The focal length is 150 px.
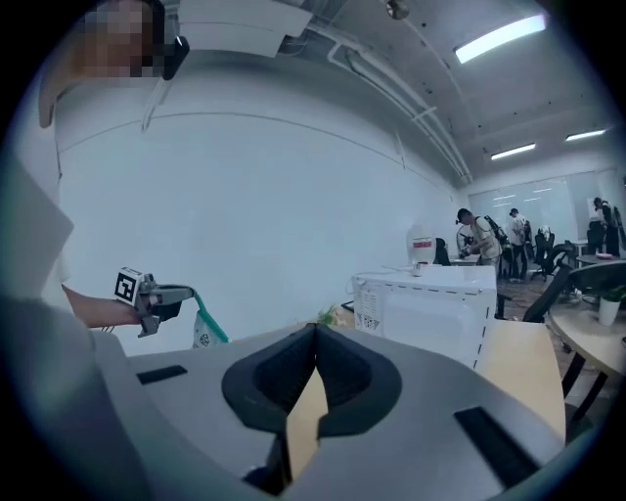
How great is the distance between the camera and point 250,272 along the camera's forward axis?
2.579 ft

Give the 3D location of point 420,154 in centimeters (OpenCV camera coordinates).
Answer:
(186.7, -170.8, 205.0)

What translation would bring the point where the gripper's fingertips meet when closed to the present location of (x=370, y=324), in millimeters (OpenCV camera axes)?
(209, 227, 391)

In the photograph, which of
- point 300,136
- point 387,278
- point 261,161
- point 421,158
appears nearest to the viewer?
point 387,278

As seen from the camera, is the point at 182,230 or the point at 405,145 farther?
the point at 405,145

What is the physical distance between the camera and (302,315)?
91.1cm

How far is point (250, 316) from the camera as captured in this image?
0.761m

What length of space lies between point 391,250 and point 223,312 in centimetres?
148.2

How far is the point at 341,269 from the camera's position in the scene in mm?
1082

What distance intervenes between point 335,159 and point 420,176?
1.727 m

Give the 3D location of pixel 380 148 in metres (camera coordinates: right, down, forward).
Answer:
(0.767, -1.193, 1.462)

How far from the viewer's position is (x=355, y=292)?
1.823 feet

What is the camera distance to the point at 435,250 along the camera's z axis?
1.355 metres

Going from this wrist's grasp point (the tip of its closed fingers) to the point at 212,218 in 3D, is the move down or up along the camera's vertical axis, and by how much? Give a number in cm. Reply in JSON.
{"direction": "up", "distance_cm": 22.0}

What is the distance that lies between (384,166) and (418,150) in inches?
58.19

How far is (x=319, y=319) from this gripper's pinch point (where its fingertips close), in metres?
0.575

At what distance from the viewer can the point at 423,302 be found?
31.8 cm

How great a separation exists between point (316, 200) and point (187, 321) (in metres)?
1.092

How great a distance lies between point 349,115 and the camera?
127.0 cm

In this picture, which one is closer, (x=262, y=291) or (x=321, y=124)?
(x=262, y=291)

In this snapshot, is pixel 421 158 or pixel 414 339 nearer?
pixel 414 339

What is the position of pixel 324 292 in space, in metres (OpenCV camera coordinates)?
(0.058, 0.298, 1.002)

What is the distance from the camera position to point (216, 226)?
712mm

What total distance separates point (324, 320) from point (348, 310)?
31.3 cm

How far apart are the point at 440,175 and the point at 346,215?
10.541 feet

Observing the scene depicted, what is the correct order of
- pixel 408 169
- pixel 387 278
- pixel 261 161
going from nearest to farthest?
1. pixel 387 278
2. pixel 261 161
3. pixel 408 169

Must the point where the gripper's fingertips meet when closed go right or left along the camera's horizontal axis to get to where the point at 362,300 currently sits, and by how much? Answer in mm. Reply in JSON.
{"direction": "right", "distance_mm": 182}
